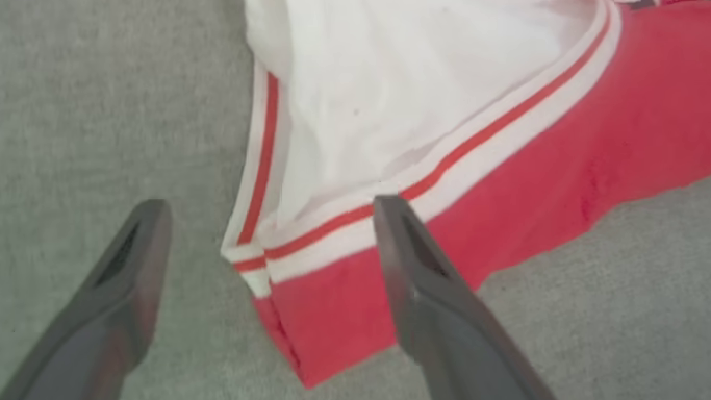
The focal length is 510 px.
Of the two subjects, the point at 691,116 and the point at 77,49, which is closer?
the point at 77,49

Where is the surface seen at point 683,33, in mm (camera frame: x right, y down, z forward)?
(128, -66, 209)

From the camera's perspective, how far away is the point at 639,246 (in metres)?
0.210

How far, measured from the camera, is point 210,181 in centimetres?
14.9

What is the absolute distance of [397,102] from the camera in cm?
14.3

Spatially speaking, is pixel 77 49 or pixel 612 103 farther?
pixel 612 103

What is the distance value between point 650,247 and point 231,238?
6.30 inches

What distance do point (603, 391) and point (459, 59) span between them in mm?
132

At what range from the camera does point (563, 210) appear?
0.188m

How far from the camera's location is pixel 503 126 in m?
0.159

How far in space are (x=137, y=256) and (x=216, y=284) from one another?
6.6cm

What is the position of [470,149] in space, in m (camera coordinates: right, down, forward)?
(0.033, -0.016, 0.156)

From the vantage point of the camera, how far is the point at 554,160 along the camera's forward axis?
171 mm

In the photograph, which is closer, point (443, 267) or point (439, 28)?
point (443, 267)

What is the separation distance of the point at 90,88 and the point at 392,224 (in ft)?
0.336

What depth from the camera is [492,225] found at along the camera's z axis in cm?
16.5

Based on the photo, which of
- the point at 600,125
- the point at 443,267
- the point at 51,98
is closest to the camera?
the point at 443,267

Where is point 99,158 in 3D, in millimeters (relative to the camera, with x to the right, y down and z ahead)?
(-74, -11, 138)

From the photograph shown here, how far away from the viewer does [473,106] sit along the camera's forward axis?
15.6cm

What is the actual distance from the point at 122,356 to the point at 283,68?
82mm

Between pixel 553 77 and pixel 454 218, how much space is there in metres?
0.054

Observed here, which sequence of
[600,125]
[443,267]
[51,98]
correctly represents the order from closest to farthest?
[443,267] < [51,98] < [600,125]

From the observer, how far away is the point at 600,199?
0.643 ft
